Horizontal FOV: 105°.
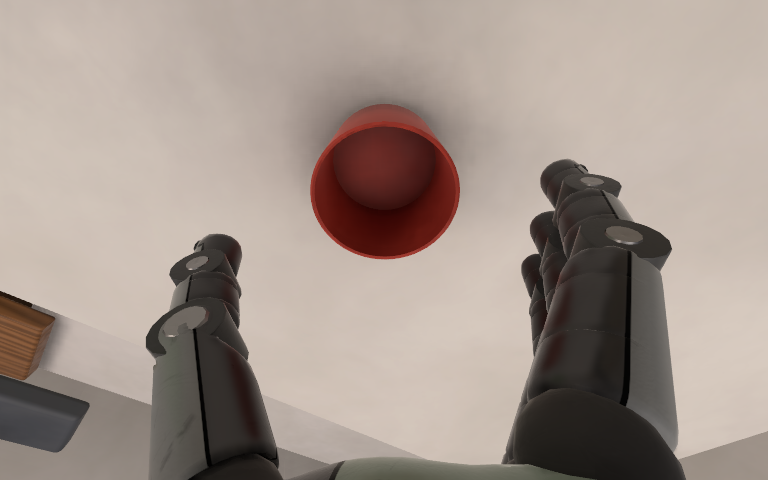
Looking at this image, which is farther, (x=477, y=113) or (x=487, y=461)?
(x=487, y=461)

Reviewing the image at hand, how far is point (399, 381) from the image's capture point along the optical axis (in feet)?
1.35

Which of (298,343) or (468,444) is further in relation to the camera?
(468,444)

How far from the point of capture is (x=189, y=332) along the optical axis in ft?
0.27

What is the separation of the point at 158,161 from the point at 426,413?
47.1 cm

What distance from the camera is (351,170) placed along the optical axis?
0.778ft

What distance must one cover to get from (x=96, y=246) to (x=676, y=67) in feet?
1.66

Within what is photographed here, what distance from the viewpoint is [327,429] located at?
1217mm

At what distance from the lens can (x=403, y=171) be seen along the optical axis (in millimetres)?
238

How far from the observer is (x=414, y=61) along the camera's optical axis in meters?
0.20

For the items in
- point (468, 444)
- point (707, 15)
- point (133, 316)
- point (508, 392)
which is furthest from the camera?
point (468, 444)

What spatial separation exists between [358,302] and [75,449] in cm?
162.3

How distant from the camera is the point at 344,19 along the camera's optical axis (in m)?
0.19

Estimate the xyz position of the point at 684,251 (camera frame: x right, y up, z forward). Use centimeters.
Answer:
(29.8, -1.1, 29.3)

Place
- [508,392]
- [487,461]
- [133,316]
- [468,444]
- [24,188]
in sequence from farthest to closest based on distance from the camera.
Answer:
[487,461] → [468,444] → [508,392] → [133,316] → [24,188]

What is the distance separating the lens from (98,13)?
189mm

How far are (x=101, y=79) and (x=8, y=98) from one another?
0.07m

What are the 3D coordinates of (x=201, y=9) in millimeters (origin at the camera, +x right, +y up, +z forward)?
(-116, 147, 188)

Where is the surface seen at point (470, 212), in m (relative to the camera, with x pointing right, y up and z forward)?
(0.079, 0.025, 0.268)

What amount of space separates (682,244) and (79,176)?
0.55 metres

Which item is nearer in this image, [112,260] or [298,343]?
[112,260]

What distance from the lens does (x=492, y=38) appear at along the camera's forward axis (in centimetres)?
19.7

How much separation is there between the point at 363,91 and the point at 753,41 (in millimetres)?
265
